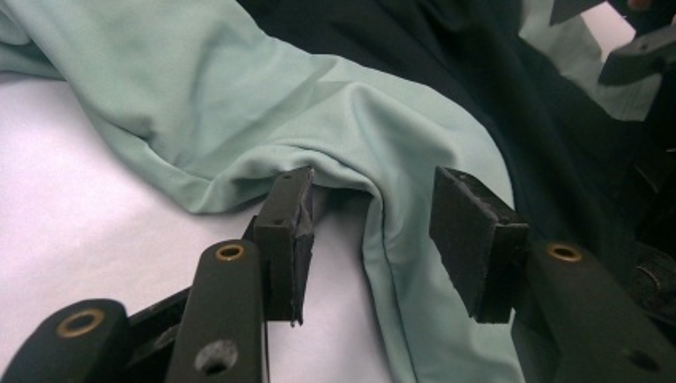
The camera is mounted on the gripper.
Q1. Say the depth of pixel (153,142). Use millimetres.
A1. Roughly 118 millimetres.

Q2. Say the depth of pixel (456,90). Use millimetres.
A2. Roughly 200 millimetres.

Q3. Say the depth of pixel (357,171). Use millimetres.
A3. Roughly 115 millimetres.

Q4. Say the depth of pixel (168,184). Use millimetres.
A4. Roughly 124 millimetres.

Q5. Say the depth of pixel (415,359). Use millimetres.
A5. Roughly 124 millimetres.

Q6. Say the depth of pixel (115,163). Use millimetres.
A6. Roughly 124 millimetres.

